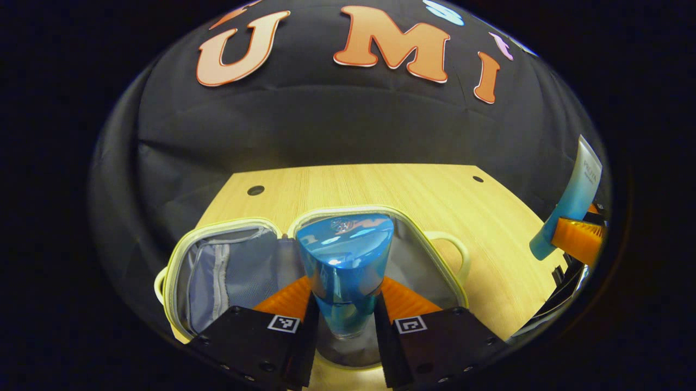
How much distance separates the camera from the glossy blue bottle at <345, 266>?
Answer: Looks like 6.8cm.
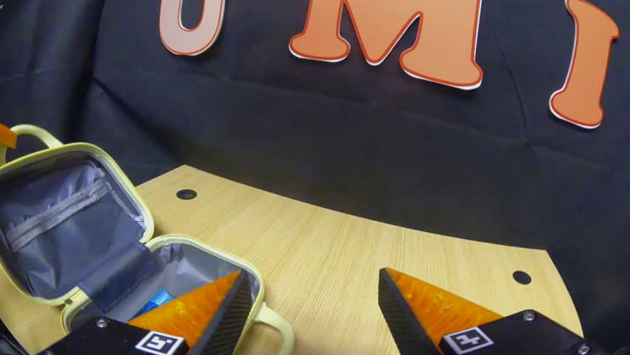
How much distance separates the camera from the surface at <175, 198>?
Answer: Looks like 61.3cm.
